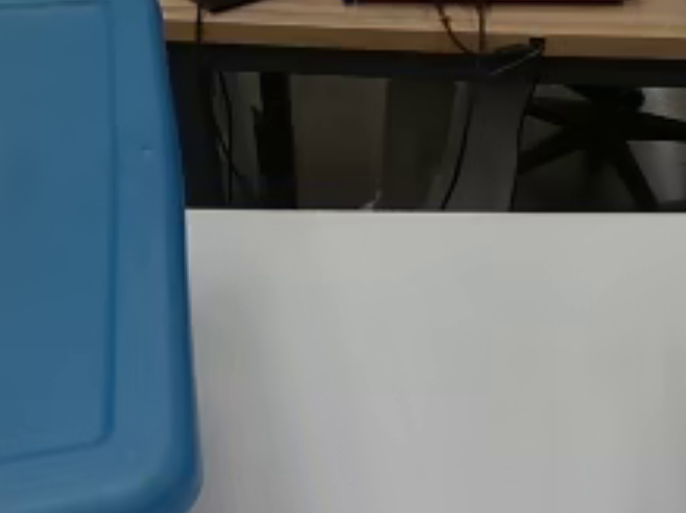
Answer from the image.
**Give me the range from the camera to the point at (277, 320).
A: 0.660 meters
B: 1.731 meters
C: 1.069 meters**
A

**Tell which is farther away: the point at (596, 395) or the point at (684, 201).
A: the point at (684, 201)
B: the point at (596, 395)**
A

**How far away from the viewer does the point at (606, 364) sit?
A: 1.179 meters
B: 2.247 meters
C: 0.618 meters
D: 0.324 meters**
C

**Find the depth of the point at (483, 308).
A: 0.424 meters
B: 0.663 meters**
B

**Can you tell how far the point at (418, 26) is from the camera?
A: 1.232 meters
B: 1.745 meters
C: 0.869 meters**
A

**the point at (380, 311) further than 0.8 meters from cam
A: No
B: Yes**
A

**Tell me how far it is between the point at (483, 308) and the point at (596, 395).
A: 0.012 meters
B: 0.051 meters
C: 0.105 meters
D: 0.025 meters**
C

